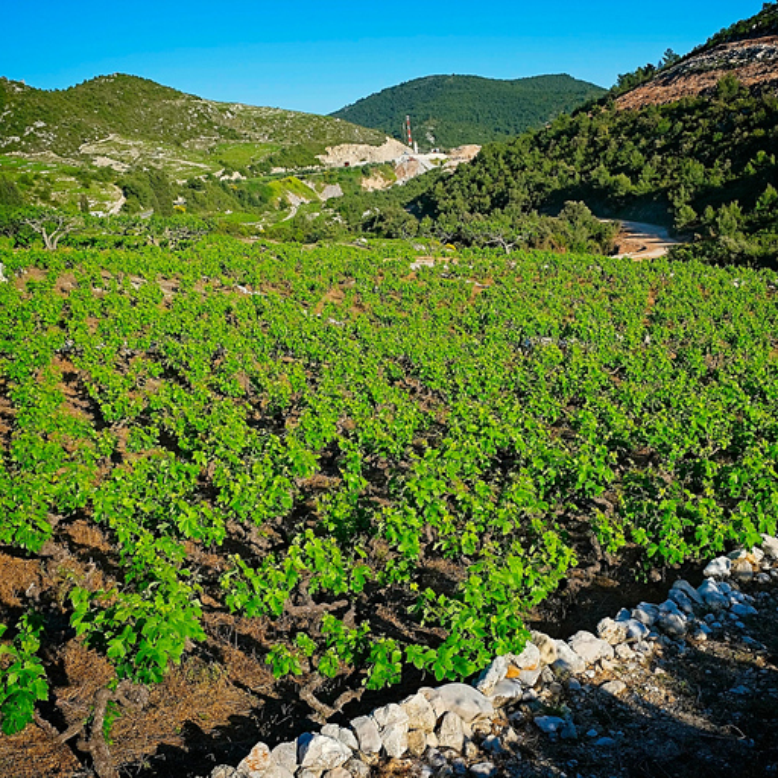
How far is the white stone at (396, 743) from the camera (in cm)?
555.5
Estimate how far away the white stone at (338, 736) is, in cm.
554.7
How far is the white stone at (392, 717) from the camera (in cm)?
571.1
